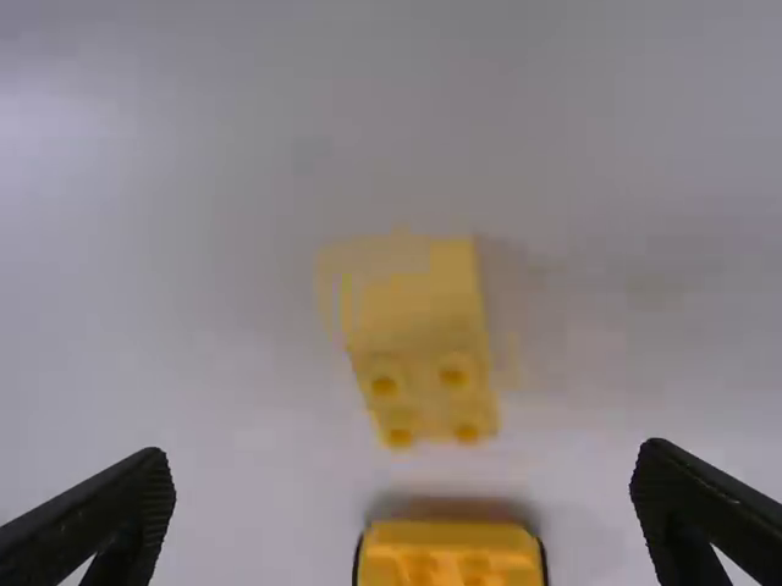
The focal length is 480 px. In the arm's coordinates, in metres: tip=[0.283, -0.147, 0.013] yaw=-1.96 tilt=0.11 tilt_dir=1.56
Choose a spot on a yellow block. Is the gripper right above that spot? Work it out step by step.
Yellow block: at (420, 342)
Going straight down, the gripper lands at: (412, 400)
Gap right in the image ≈ 0.001 m
Gap up in the image ≈ 0.016 m
Image right, in the arm's axes = (cos(yaw), sin(yaw)) = (cos(-1.96), sin(-1.96)) = (-0.379, -0.925)
Image up, in the arm's axes = (-sin(yaw), cos(yaw)) = (0.925, -0.379)
Move = gap right * image right + gap up * image up = 0.001 * (-0.379, -0.925) + 0.016 * (0.925, -0.379) = (0.014, -0.007) m
New position = tip + move = (0.283, -0.147) + (0.014, -0.007) = (0.297, -0.154) m
Length of the move = sqrt(0.014^2 + (-0.007)^2) = 0.016 m
Lined up (within 0.02 m)? 0.016 < 0.02, so yes
